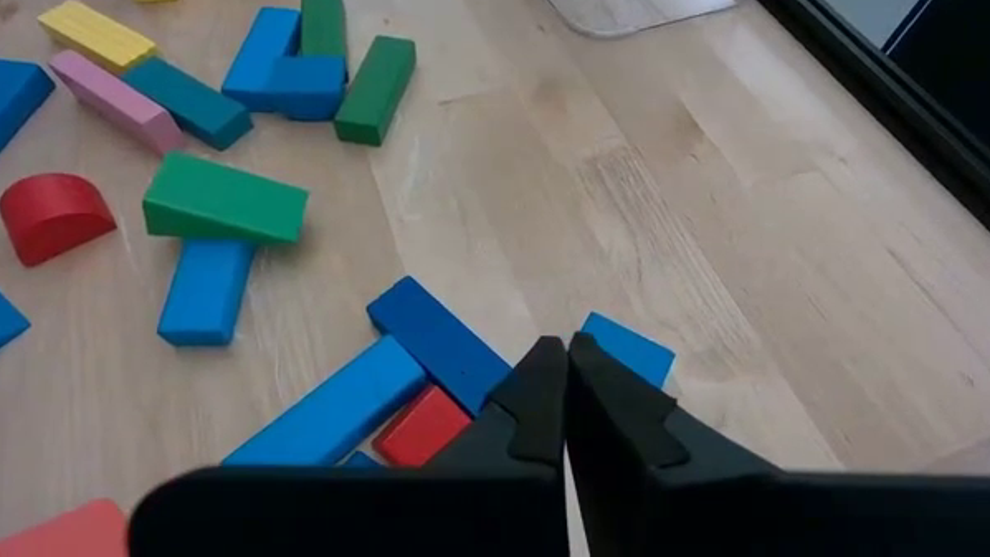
**Question:** If you spun the picture half a turn, which of the red block seen at x=57, y=217 or the small blue block seen at x=204, y=303 would sit higher in the frame?
[A] the small blue block
[B] the red block
**Answer:** [A]

**Question:** Would a rule saying the gripper must be to the left of the red block seen at x=57, y=217, in the camera's view, be satisfied?
[A] no
[B] yes
**Answer:** [A]

